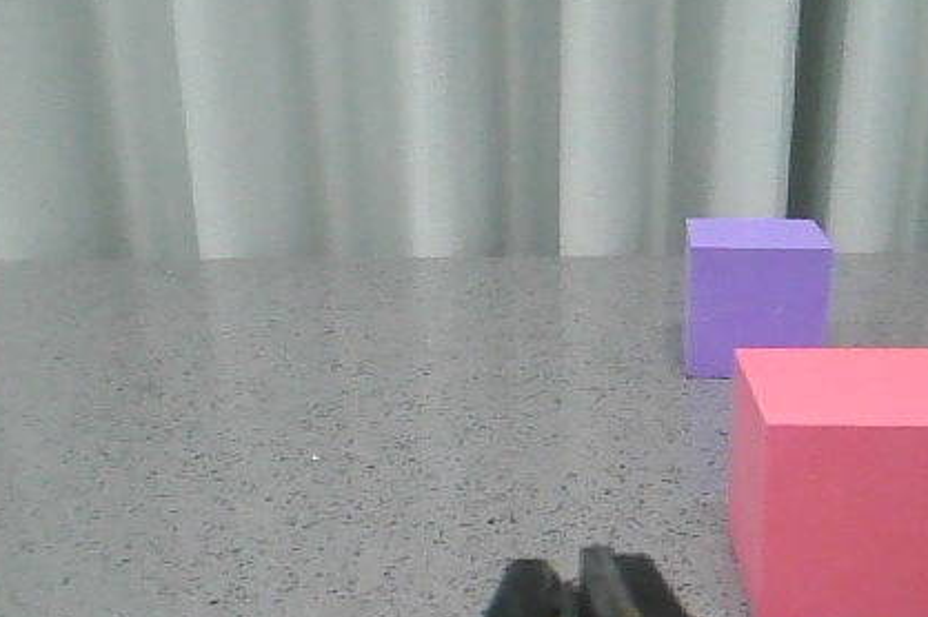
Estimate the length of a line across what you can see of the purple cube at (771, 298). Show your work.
Physical span ≈ 6.3 cm
Endpoints: (684, 298), (831, 298)
Span in pixels = 831 - 684 = 147 px
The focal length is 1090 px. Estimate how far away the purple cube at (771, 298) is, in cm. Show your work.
Distance = focal length × physical span / span in pixels = 1090 × 6.3 / 147 = 46.7 cm
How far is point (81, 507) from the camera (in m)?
0.368
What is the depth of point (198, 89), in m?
0.663
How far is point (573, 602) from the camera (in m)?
0.115
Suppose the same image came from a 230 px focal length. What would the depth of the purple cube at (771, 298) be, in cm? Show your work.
Distance = focal length × physical span / span in pixels = 230 × 6.3 / 147 = 9.9 cm
